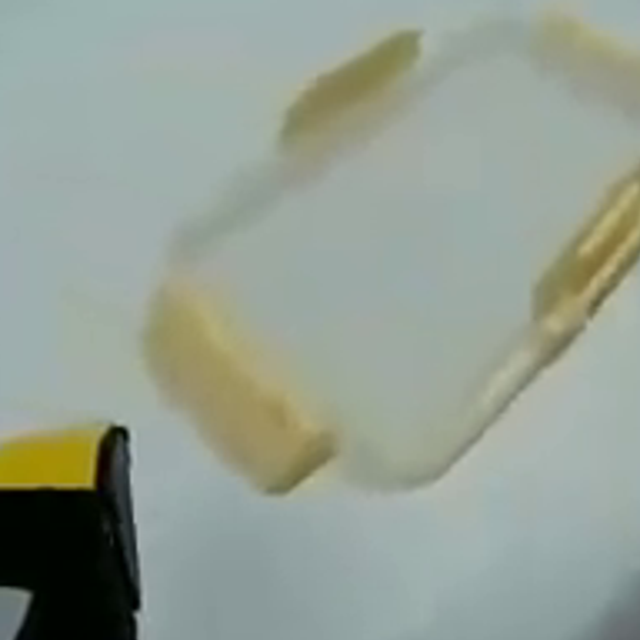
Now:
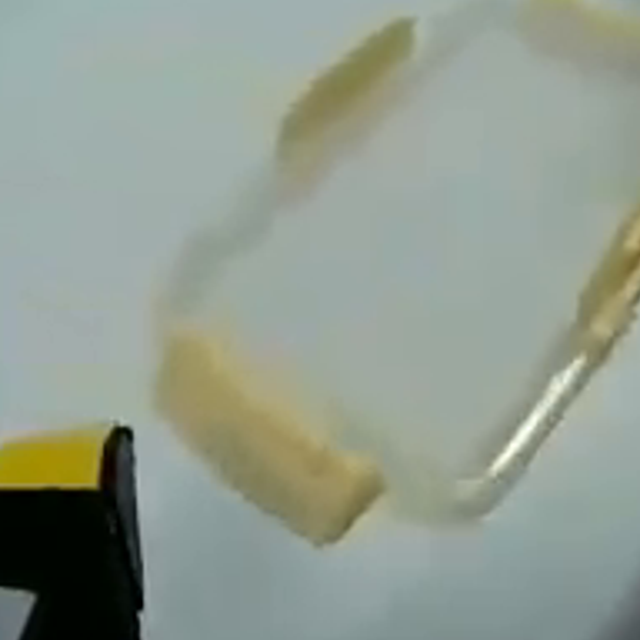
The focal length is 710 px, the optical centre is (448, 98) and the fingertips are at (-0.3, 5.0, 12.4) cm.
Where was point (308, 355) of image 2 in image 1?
[285, 327]
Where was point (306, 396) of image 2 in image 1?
[280, 367]
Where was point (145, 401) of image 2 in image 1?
[131, 351]
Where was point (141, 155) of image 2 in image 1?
[157, 137]
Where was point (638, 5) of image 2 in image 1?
out of view
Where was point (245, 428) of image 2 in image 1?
[219, 390]
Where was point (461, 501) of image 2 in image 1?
[410, 471]
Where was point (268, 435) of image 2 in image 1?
[238, 397]
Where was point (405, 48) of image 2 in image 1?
[409, 57]
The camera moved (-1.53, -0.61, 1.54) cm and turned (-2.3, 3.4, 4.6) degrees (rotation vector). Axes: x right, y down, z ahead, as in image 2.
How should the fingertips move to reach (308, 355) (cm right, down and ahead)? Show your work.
Match in image 1: (285, 327)
Lens distortion: large, but it has little effect on this depth
Without the rotation = (285, 327) rotated by (2.3, -3.4, -4.6) degrees = (260, 313)
Disparity in x = 260 − 308 = -48 px
Pixels from centre = 260 − 448 = -188 px
Depth = (focal length × move right − pixels from centre × move ahead) ÷ disparity = (710 × (-1.53) − (-188) × 1.54) ÷ (-48) = (-1086.3 − (-289.52)) ÷ (-48) = -796.78 ÷ (-48) = 16.6 cm
Right of the camera ≈ -3.5 cm
Down from the camera ≈ 6.4 cm
Offset = (right, down, depth) − fingertips = (-3.5, 6.4, 16.6) − (-0.3, 5.0, 12.4) = (-3.2, 1.4, 4.2) cm
Would the fingertips close on that exact spot? no
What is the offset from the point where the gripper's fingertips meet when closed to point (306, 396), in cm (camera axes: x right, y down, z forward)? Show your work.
Match in image 1: (280, 367)
Lens distortion: large, but it has little effect on this depth
Without the rotation = (280, 367) rotated by (2.3, -3.4, -4.6) degrees = (259, 353)
Disparity in x = 259 − 306 = -47 px
Pixels from centre = 259 − 448 = -189 px
Depth = (focal length × move right − pixels from centre × move ahead) ÷ disparity = (710 × (-1.53) − (-189) × 1.54) ÷ (-47) = (-1086.3 − (-291.06)) ÷ (-47) = -795.24 ÷ (-47) = 16.9 cm
Right of the camera ≈ -3.7 cm
Down from the camera ≈ 7.7 cm
Offset = (right, down, depth) − fingertips = (-3.7, 7.7, 16.9) − (-0.3, 5.0, 12.4) = (-3.4, 2.7, 4.5) cm
Would the fingertips close on that exact spot? no
